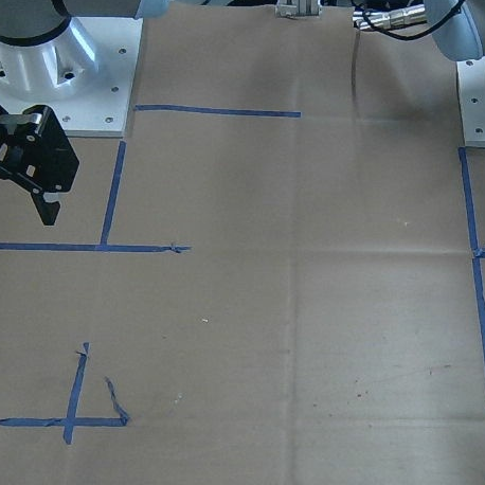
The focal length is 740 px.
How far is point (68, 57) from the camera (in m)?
1.038
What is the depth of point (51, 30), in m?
0.995
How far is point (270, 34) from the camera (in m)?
1.167
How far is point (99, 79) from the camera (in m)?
1.088
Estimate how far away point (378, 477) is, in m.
0.826
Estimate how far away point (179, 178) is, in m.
1.027
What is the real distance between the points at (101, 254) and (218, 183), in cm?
18.8
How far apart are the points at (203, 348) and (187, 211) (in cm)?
20.9
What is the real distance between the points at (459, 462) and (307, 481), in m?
0.173
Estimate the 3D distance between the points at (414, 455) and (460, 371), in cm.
12.5
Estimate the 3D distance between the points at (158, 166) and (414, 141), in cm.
36.9
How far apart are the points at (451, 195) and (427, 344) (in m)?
0.241
